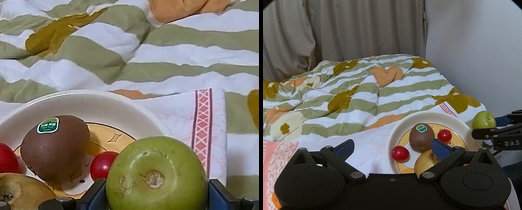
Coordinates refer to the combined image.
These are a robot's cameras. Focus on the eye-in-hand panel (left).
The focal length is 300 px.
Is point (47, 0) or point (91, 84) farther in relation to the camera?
point (47, 0)

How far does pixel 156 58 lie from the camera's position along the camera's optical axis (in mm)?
643

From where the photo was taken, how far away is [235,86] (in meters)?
0.472

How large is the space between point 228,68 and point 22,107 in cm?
39.9

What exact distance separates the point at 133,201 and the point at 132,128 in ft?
0.481

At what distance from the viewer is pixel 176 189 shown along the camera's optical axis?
0.119m

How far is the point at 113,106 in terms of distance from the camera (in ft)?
0.893

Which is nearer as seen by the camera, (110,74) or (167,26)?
(110,74)

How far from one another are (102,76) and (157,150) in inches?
19.10

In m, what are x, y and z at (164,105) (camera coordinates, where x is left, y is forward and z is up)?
(-0.036, 0.308, 0.000)

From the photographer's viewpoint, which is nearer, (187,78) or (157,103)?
(157,103)

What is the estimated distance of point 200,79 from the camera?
1.688ft

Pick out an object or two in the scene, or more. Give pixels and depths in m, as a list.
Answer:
- yellow-brown fruit [6, 190]: 0.190 m
- red cherry tomato [1, 157]: 0.250 m
- striped floral quilt [135, 35]: 0.674 m
- brown kiwi [54, 145]: 0.235 m
- cream plate [71, 103]: 0.283 m
- green apple [156, 186]: 0.122 m

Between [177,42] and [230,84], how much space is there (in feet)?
0.742

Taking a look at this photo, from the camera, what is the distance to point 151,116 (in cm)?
25.0

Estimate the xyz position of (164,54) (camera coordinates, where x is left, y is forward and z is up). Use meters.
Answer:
(-0.077, 0.649, 0.111)

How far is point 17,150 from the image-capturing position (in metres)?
0.281

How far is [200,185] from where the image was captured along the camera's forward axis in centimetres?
12.2
